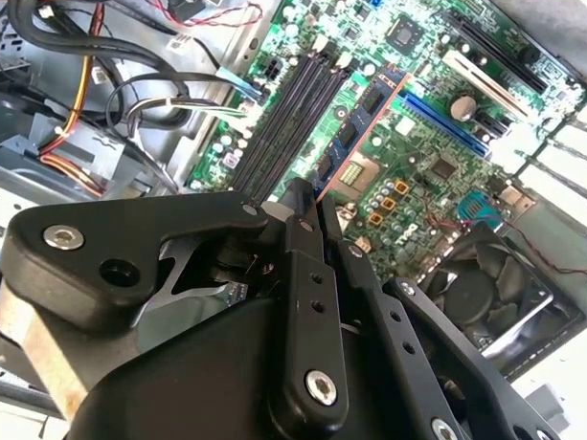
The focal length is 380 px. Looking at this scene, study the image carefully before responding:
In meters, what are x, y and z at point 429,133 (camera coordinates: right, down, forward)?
(0.114, -0.073, 0.316)

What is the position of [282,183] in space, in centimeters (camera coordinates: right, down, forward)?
(-1.0, -3.3, 33.5)

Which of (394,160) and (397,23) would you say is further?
(394,160)

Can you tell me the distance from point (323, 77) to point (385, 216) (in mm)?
141

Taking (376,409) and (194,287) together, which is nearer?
(376,409)

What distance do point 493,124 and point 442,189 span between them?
2.71 inches

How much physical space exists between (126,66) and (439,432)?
309 millimetres

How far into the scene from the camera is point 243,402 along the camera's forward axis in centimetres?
6.2

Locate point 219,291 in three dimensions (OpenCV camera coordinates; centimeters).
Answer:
(-2.0, 2.0, 10.5)

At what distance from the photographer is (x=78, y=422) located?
0.166ft

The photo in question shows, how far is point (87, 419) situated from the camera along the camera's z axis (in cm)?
5.0

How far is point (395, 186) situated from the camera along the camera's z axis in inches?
13.25

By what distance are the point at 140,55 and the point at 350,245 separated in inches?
8.12

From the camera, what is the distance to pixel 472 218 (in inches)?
13.10

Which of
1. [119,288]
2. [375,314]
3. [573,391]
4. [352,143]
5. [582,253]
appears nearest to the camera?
[119,288]

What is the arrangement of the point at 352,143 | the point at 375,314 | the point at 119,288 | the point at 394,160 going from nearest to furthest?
1. the point at 119,288
2. the point at 375,314
3. the point at 352,143
4. the point at 394,160

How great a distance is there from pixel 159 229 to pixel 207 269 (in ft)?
0.087

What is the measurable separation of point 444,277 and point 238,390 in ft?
0.920

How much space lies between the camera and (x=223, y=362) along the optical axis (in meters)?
0.067

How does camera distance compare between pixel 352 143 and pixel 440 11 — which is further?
pixel 440 11

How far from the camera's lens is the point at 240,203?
0.112 meters

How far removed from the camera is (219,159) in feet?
1.054

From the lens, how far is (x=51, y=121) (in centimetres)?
25.8
